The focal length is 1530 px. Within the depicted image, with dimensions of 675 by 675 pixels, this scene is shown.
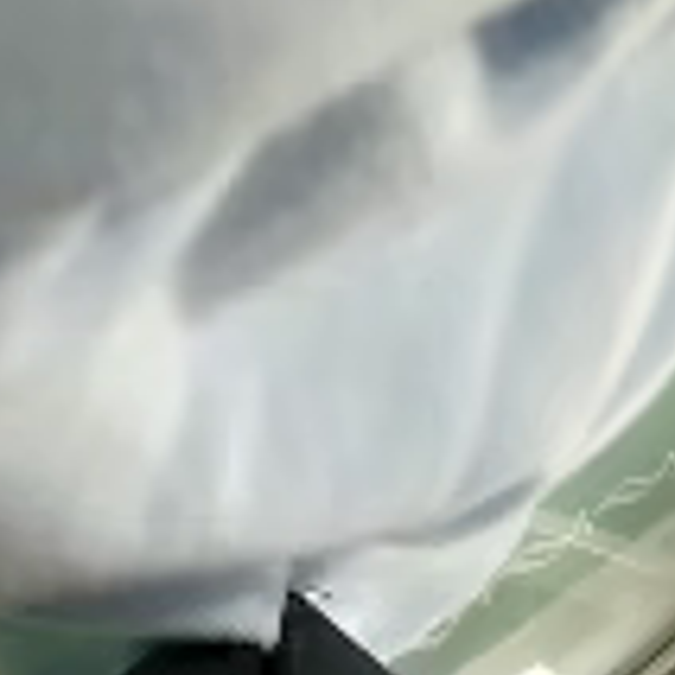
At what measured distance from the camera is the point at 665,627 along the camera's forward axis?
0.38 m

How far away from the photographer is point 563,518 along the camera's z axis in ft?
0.96

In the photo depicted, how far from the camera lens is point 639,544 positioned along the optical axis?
0.34 m

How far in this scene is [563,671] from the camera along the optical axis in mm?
334

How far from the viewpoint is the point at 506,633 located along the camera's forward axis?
29.7cm

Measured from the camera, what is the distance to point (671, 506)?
0.34m

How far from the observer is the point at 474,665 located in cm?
29.2

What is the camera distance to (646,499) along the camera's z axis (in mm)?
327

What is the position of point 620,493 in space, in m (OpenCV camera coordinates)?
(0.057, 0.032, 0.312)

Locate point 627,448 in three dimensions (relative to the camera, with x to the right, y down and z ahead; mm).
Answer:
(57, 22, 304)

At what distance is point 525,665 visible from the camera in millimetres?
314
